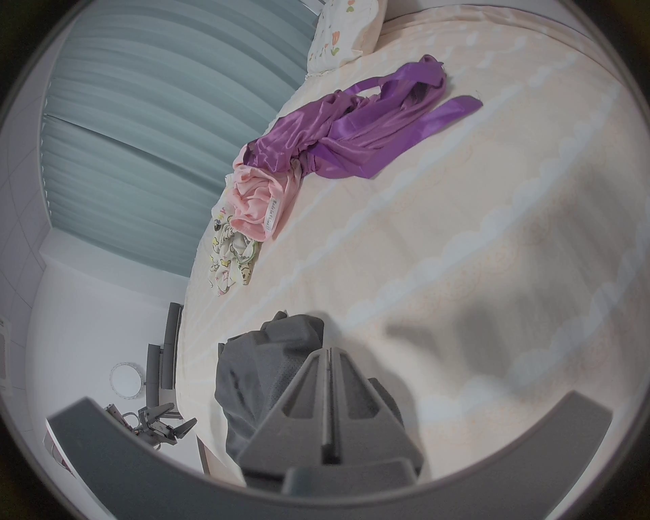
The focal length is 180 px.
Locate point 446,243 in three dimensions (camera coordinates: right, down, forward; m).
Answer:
(0.078, -0.011, 0.098)

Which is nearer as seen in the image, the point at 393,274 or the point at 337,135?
the point at 393,274

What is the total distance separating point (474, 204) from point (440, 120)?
0.296ft

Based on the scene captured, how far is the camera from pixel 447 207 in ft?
0.338

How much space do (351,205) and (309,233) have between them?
0.063 metres

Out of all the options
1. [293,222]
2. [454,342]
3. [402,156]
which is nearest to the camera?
[454,342]

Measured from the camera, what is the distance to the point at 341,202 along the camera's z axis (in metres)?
0.184

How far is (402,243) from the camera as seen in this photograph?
0.122m

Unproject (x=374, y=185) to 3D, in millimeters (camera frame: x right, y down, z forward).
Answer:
(48, -71, 156)

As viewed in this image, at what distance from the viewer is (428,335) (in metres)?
0.091

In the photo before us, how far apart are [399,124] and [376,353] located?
0.204 m

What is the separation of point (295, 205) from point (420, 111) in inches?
7.96

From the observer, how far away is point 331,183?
210mm

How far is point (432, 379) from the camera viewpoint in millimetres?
80

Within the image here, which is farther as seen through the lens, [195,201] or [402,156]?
[195,201]

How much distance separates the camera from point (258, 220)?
0.821 ft

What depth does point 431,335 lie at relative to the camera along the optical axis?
9.0 centimetres

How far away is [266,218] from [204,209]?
1823 mm

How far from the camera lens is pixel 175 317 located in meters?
1.968

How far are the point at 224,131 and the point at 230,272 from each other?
1.395 meters

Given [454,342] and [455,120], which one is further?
[455,120]

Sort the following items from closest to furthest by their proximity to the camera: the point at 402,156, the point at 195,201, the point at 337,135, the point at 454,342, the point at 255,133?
the point at 454,342 < the point at 402,156 < the point at 337,135 < the point at 255,133 < the point at 195,201

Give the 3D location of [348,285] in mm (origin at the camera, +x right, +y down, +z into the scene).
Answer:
(20, 21, 146)
